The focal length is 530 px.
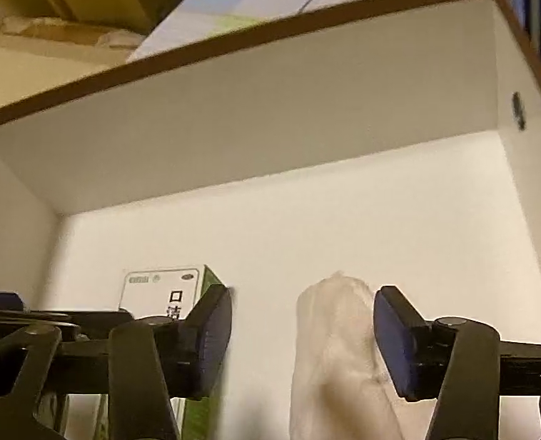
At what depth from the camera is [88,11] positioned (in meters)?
1.162

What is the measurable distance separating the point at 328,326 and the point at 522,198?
0.135m

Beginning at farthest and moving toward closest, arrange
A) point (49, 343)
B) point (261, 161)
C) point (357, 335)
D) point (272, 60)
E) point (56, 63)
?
1. point (56, 63)
2. point (261, 161)
3. point (272, 60)
4. point (357, 335)
5. point (49, 343)

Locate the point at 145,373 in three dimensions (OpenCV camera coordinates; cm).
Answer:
(-1.9, 2.3, 7.8)

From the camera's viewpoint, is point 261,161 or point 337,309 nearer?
point 337,309

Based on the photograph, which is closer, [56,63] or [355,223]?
[355,223]

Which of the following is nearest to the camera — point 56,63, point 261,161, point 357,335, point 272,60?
point 357,335

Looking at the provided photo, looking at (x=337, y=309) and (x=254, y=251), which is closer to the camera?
(x=337, y=309)

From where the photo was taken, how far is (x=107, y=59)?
1.084m

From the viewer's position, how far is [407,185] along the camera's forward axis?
12.42 inches

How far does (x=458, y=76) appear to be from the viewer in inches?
10.88

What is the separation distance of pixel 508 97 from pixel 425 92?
0.049 metres

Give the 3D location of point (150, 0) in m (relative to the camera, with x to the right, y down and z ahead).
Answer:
(-0.256, -0.454, 1.044)

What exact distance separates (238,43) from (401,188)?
129 mm

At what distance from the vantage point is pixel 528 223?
269mm

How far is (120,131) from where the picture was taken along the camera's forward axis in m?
0.321

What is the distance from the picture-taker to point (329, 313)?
0.225 m

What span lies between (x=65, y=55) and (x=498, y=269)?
3.794 feet

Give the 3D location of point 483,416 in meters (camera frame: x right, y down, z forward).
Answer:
(0.028, 0.027, 0.065)

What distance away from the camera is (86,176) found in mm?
359

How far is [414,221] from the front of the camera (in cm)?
30.2

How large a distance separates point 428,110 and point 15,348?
10.66 inches

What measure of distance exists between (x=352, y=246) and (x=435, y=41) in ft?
0.406
